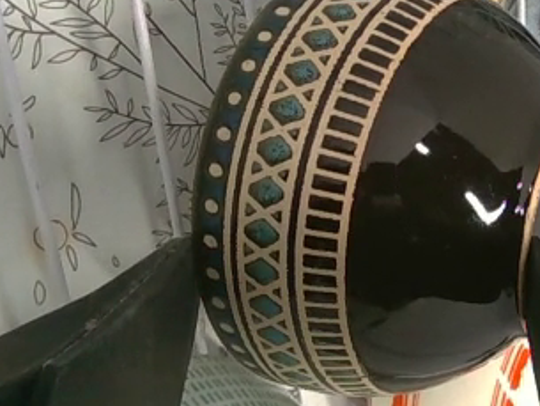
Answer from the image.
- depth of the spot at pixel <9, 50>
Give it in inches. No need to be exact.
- about 6 in
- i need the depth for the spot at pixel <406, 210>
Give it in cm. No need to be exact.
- about 13 cm
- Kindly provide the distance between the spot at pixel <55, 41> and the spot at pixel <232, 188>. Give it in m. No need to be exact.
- about 0.07 m
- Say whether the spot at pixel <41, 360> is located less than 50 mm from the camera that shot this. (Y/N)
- N
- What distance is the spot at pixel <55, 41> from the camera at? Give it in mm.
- about 170 mm
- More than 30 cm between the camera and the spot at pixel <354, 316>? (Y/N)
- N
